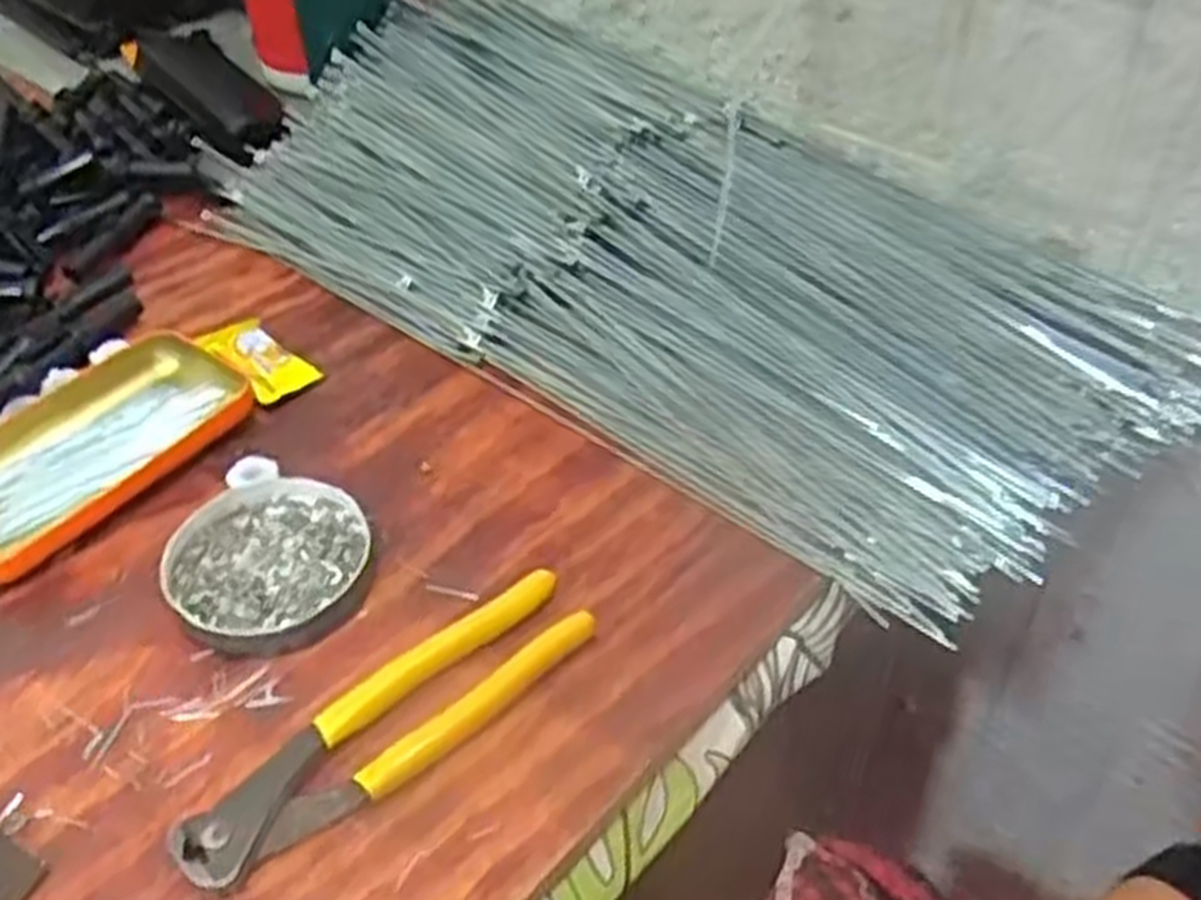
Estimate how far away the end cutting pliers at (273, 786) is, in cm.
41.6
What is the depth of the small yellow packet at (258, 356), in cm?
56.0
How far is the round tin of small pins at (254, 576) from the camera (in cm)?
47.2
